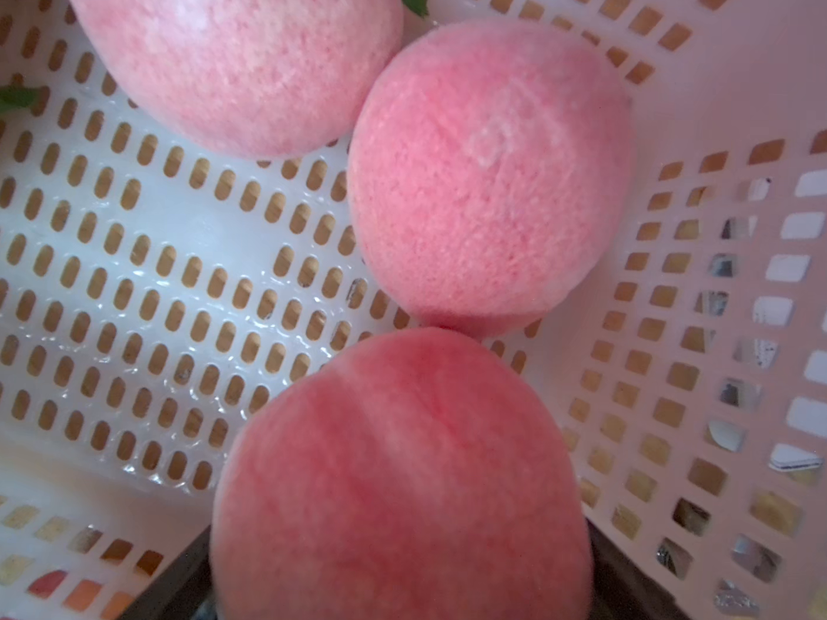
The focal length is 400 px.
[INFO] fingertip-to-basket at (72, 342) lateral offset (inches; count right as positive): -4.7
[INFO] wrist cam up-down from the gripper's centerline to the basket at (72, 342) (inches; count down as positive): -0.6
[INFO] the basket at (72, 342) range from camera (inches): 5.6
